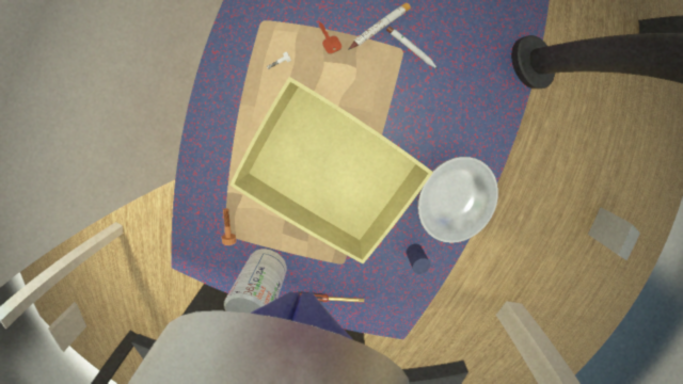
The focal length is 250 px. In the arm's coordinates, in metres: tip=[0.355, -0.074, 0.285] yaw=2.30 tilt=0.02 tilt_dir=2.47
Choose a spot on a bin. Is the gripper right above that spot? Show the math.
Bin: pixel (328, 172)
Spot straight below the gripper: (328, 169)
Error right in the picture: about -0.001 m
Error up in the picture: about -0.004 m
Picture right, in the arm's axes = (cos(yaw), sin(yaw)) = (cos(2.30), sin(2.30)) = (-0.666, 0.746)
Picture up, in the arm's axes = (-sin(yaw), cos(yaw)) = (-0.746, -0.666)
Move = error right * picture right + error up * picture up = -0.001 * (-0.666, 0.746) + (-0.004) * (-0.746, -0.666) = (0.004, 0.002) m
Target = tip + move = (0.355, -0.074) + (0.004, 0.002) = (0.359, -0.072) m
Length of the move = sqrt(0.004^2 + 0.002^2) = 0.004 m
Lined up (within 0.02 m)? 0.004 < 0.02, so yes
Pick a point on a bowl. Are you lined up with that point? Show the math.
Bowl: pixel (458, 200)
Spot straight below the gripper: (328, 169)
Error right in the picture: about 0.199 m
Error up in the picture: about -0.048 m
Picture right, in the arm's axes = (cos(yaw), sin(yaw)) = (cos(2.30), sin(2.30)) = (-0.666, 0.746)
Picture up, in the arm's axes = (-sin(yaw), cos(yaw)) = (-0.746, -0.666)
Move = error right * picture right + error up * picture up = 0.199 * (-0.666, 0.746) + (-0.048) * (-0.746, -0.666) = (-0.097, 0.180) m
Target = tip + move = (0.355, -0.074) + (-0.097, 0.180) = (0.258, 0.106) m
Length of the move = sqrt((-0.097)^2 + 0.180^2) = 0.204 m
Lined up (within 0.02 m)? 0.204 >= 0.02, so no
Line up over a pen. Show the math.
Pen: pixel (411, 46)
Spot straight below the gripper: (328, 169)
Error right in the picture: about 0.115 m
Error up in the picture: about 0.174 m
Picture right, in the arm's axes = (cos(yaw), sin(yaw)) = (cos(2.30), sin(2.30)) = (-0.666, 0.746)
Picture up, in the arm's axes = (-sin(yaw), cos(yaw)) = (-0.746, -0.666)
Move = error right * picture right + error up * picture up = 0.115 * (-0.666, 0.746) + 0.174 * (-0.746, -0.666) = (-0.206, -0.030) m
Target = tip + move = (0.355, -0.074) + (-0.206, -0.030) = (0.149, -0.104) m
Length of the move = sqrt((-0.206)^2 + (-0.030)^2) = 0.208 m
Lined up before the move (within 0.02 m)? 0.208 >= 0.02, so no
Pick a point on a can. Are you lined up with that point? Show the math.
Can: pixel (257, 282)
Spot straight below the gripper: (328, 169)
Error right in the picture: about -0.095 m
Error up in the picture: about -0.129 m
Picture right, in the arm's axes = (cos(yaw), sin(yaw)) = (cos(2.30), sin(2.30)) = (-0.666, 0.746)
Picture up, in the arm's axes = (-sin(yaw), cos(yaw)) = (-0.746, -0.666)
Move = error right * picture right + error up * picture up = -0.095 * (-0.666, 0.746) + (-0.129) * (-0.746, -0.666) = (0.160, 0.015) m
Target = tip + move = (0.355, -0.074) + (0.160, 0.015) = (0.515, -0.059) m
Length of the move = sqrt(0.160^2 + 0.015^2) = 0.161 m
Lined up (within 0.02 m)? 0.161 >= 0.02, so no
